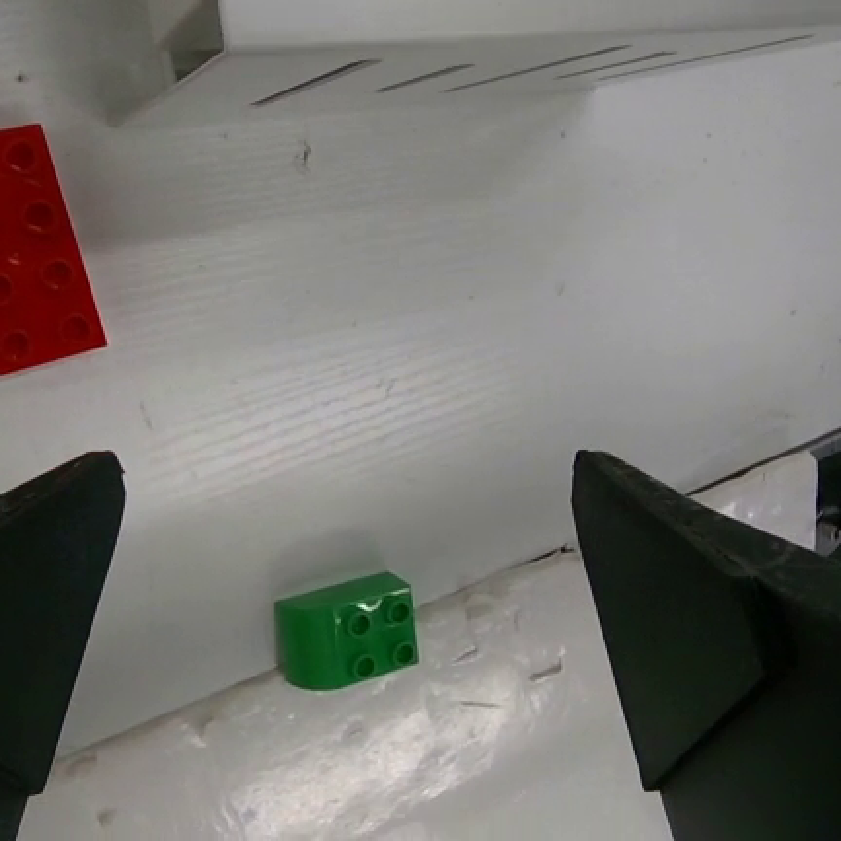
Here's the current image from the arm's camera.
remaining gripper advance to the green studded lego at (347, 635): 0.021 meters
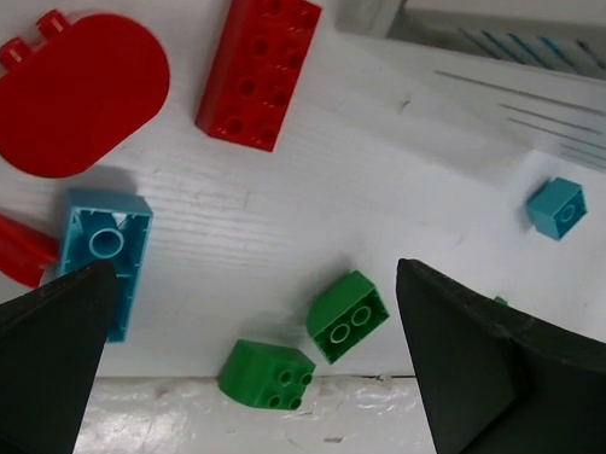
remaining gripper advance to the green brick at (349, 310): 0.051 meters
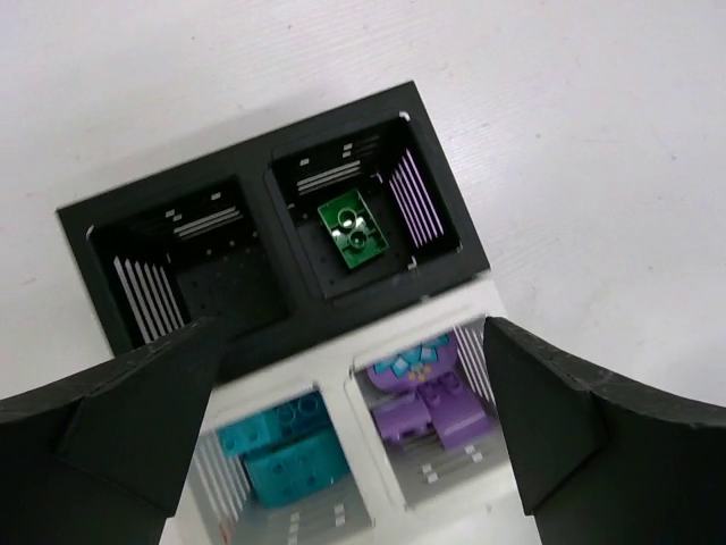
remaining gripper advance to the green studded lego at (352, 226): 0.138 meters
